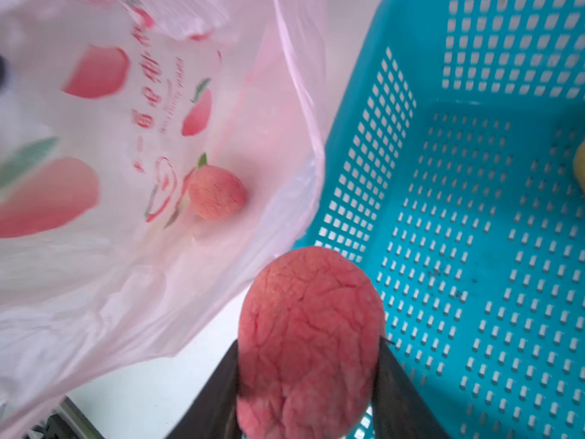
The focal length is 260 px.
Horizontally in the photo, is the path from the teal basket at x=524, y=290 to the peach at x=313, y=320 to the right or to the left?
[a] left
[b] right
Answer: a
the spot where the teal basket at x=524, y=290 is: what camera-relative move (left/right, up/down, forward/back) gets the pink plastic bag at x=155, y=73 there?
[a] 29.5 centimeters right, 16.1 centimeters up, 0.3 centimeters forward
[b] 29.5 centimeters right, 16.1 centimeters down, 0.3 centimeters forward
[c] 29.5 centimeters left, 16.1 centimeters down, 0.3 centimeters forward
[d] 29.5 centimeters left, 16.1 centimeters up, 0.3 centimeters forward
Answer: b
Down or up — which way should the gripper shift in the frame to retreat from the peach?
[a] down
[b] up
Answer: a
If someone dragged the teal basket at x=524, y=290 to the peach, would that drag bring the object closer to the camera or farther from it?
[a] closer
[b] farther
Answer: a
